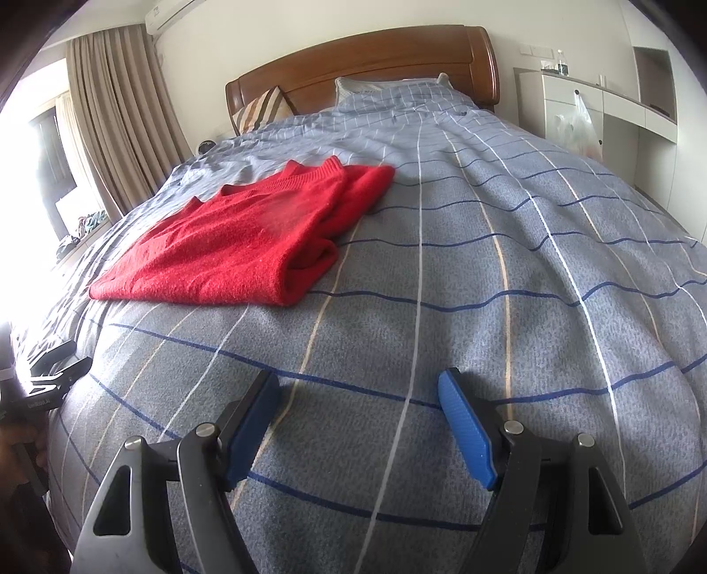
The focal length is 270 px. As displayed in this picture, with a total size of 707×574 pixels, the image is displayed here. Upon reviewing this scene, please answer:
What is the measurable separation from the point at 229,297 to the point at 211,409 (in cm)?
6.7

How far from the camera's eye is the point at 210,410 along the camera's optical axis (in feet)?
0.315

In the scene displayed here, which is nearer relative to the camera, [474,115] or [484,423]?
[484,423]

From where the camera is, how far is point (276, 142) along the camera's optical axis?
0.926 metres

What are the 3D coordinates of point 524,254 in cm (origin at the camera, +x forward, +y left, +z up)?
(13.1, -9.4, 2.7)

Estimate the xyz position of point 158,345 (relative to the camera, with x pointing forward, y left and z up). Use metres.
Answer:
(0.134, 0.122, -0.026)

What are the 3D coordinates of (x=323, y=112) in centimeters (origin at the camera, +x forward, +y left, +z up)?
(110.0, 16.6, 94.7)

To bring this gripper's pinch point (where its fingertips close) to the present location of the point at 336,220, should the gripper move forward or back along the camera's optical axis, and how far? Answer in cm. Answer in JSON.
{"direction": "forward", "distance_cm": 5.6}

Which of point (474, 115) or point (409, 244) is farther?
point (474, 115)

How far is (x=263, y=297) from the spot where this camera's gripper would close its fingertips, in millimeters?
63

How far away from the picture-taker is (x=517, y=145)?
23.5cm

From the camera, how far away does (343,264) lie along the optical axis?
15.9cm

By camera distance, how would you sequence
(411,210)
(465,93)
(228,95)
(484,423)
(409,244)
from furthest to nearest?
(228,95)
(465,93)
(411,210)
(409,244)
(484,423)

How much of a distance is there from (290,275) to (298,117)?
4.484ft

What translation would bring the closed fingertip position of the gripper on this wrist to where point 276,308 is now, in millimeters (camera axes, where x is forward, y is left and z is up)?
(7, 43, 34)

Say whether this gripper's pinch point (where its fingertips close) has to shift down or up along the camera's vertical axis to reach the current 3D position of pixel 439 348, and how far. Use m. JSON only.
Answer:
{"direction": "up", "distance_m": 0.019}

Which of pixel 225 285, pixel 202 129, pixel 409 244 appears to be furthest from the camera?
pixel 202 129

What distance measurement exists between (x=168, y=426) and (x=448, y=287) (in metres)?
0.149

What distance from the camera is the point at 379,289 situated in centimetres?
13.5

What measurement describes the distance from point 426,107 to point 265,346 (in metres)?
1.088

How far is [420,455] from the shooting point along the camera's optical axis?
73 mm

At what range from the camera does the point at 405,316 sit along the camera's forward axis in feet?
0.382

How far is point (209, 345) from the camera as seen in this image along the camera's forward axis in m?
0.125

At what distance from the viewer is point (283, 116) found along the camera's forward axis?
1.392 meters

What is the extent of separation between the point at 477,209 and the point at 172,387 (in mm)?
225

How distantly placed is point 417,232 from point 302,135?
1014 millimetres

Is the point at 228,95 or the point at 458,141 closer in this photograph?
the point at 458,141
